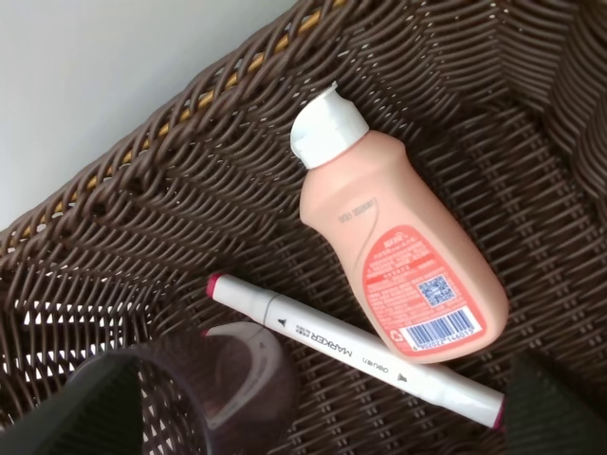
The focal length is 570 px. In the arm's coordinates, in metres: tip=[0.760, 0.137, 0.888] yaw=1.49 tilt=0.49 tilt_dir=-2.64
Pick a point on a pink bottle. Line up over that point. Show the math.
Pink bottle: pixel (399, 256)
Spot straight below the gripper: (395, 306)
Error right in the picture ≈ 0.003 m
Error up in the picture ≈ 0.020 m
Picture right, in the arm's axes = (cos(yaw), sin(yaw)) = (cos(1.49), sin(1.49)) = (0.081, 0.997)
Picture up, in the arm's axes = (-sin(yaw), cos(yaw)) = (-0.997, 0.081)
Move = error right × picture right + error up × picture up = 0.003 × (0.081, 0.997) + 0.020 × (-0.997, 0.081) = (-0.020, 0.005) m
New position = tip + move = (0.760, 0.137) + (-0.020, 0.005) = (0.740, 0.142) m
Length of the move = √((-0.020)² + 0.005²) = 0.021 m
Lined up before moving (within 0.02 m)? 0.021 ≥ 0.02, so no
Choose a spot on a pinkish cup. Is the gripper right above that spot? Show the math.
Pinkish cup: pixel (229, 380)
Spot straight below the gripper: (395, 306)
Error right in the picture ≈ -0.066 m
Error up in the picture ≈ -0.029 m
Picture right, in the arm's axes = (cos(yaw), sin(yaw)) = (cos(1.49), sin(1.49)) = (0.081, 0.997)
Picture up, in the arm's axes = (-sin(yaw), cos(yaw)) = (-0.997, 0.081)
Move = error right × picture right + error up × picture up = -0.066 × (0.081, 0.997) + (-0.029) × (-0.997, 0.081) = (0.024, -0.068) m
New position = tip + move = (0.760, 0.137) + (0.024, -0.068) = (0.784, 0.069) m
Length of the move = √(0.024² + (-0.068)²) = 0.072 m
Lined up (within 0.02 m)? 0.072 ≥ 0.02, so no
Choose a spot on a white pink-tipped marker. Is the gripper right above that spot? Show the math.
White pink-tipped marker: pixel (351, 351)
Spot straight below the gripper: (395, 306)
Error right in the picture ≈ -0.025 m
Error up in the picture ≈ -0.025 m
Picture right, in the arm's axes = (cos(yaw), sin(yaw)) = (cos(1.49), sin(1.49)) = (0.081, 0.997)
Picture up, in the arm's axes = (-sin(yaw), cos(yaw)) = (-0.997, 0.081)
Move = error right × picture right + error up × picture up = -0.025 × (0.081, 0.997) + (-0.025) × (-0.997, 0.081) = (0.023, -0.027) m
New position = tip + move = (0.760, 0.137) + (0.023, -0.027) = (0.783, 0.110) m
Length of the move = √(0.023² + (-0.027)²) = 0.035 m
Lined up (within 0.02 m)? 0.035 ≥ 0.02, so no
